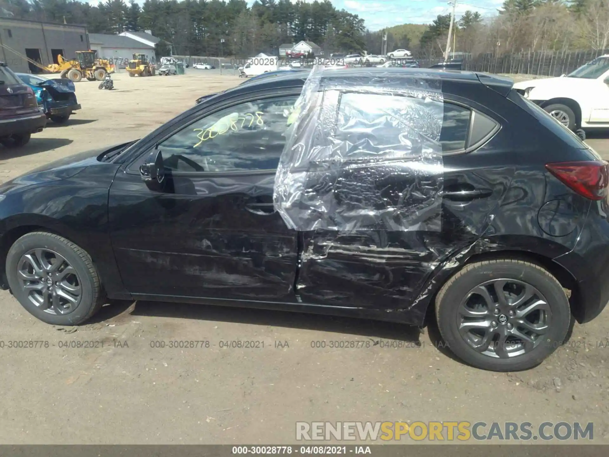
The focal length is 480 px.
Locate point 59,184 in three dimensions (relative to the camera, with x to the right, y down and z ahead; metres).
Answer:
(-1.69, -0.30, 3.31)

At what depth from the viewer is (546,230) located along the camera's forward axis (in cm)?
270

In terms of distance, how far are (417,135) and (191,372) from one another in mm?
2031

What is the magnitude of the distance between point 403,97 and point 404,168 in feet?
1.49

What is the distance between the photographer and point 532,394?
284 centimetres

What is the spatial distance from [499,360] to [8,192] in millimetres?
3539

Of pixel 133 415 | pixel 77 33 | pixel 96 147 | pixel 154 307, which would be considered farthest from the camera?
pixel 77 33

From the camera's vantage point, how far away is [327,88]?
2.97 metres

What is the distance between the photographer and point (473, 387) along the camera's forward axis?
289 cm

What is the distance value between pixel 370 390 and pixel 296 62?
24162 mm

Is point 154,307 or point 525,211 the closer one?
point 525,211

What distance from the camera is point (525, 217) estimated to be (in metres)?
2.71

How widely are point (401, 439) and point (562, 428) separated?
876mm

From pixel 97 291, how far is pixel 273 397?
1504 mm

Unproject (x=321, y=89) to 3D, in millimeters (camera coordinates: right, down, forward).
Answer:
(107, -856, 2971)

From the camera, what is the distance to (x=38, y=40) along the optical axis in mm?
64562

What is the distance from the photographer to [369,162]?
2.83 m

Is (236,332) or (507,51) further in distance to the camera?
(507,51)

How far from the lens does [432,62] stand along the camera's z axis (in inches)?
1245

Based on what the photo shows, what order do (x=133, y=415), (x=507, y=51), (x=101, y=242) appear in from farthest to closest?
(x=507, y=51) → (x=101, y=242) → (x=133, y=415)

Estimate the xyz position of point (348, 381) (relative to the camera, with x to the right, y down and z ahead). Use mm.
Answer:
(269, 946, 2965)

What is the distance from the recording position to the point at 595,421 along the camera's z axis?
2617 mm
